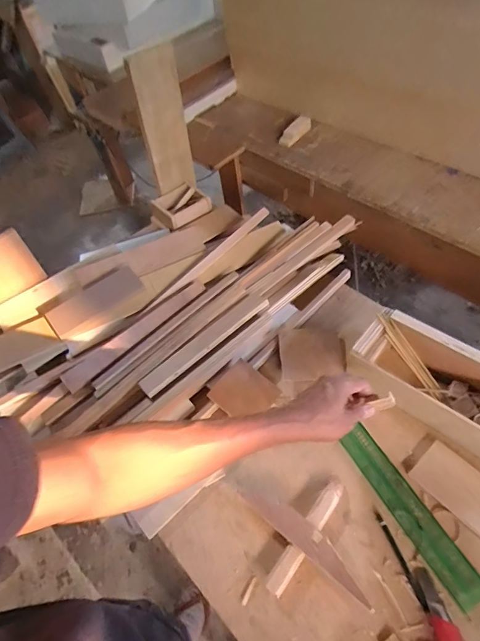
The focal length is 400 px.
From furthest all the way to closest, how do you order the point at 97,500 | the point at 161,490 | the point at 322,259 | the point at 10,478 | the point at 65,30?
the point at 65,30
the point at 322,259
the point at 161,490
the point at 97,500
the point at 10,478

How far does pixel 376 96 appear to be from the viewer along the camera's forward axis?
3.656 ft

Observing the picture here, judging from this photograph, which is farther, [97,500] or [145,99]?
[145,99]

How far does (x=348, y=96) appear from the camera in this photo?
1.11 meters

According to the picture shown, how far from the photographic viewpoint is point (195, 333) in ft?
2.26

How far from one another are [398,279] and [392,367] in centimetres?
106.6

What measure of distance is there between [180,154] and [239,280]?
31.6 centimetres

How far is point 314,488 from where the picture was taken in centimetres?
55.7

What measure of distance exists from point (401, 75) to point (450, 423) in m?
0.96

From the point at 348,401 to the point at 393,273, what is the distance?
1.23m

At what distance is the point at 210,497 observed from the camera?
1.876ft

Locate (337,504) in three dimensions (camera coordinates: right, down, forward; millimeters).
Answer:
(131, 247, 541)

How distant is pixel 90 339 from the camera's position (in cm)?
71.4

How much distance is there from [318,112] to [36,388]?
1.02m

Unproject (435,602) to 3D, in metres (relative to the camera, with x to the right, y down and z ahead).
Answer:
(0.229, 0.329, 0.471)

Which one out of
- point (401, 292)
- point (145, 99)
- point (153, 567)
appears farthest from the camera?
point (401, 292)

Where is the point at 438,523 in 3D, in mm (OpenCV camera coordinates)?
(257, 262, 520)

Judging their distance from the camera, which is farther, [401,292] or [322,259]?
[401,292]

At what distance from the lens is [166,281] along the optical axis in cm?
76.1

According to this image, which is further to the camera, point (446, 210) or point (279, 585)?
point (446, 210)

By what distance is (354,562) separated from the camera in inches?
20.05

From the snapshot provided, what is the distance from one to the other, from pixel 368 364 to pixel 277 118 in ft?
2.41

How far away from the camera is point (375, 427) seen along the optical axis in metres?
0.59
